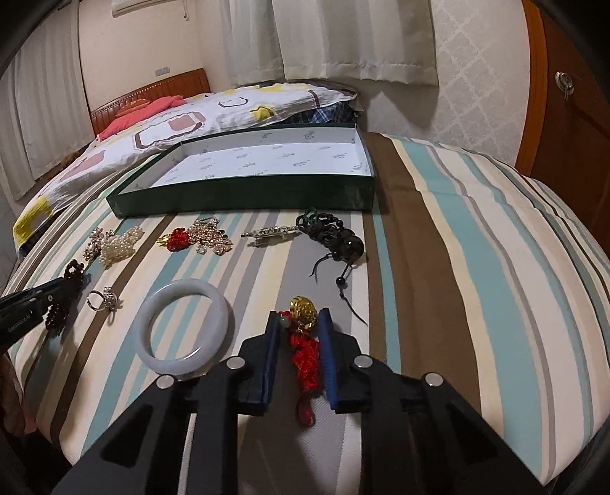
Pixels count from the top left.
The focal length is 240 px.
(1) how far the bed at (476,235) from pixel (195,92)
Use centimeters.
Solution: About 292.3 cm.
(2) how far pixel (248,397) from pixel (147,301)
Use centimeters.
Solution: About 13.2 cm.
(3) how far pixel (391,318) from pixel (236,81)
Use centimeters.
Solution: About 188.5 cm.
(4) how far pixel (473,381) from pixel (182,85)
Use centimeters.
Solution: About 301.2 cm.
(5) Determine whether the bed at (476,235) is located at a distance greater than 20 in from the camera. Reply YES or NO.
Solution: NO
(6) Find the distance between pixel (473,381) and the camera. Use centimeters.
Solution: It's 9.0 cm away.
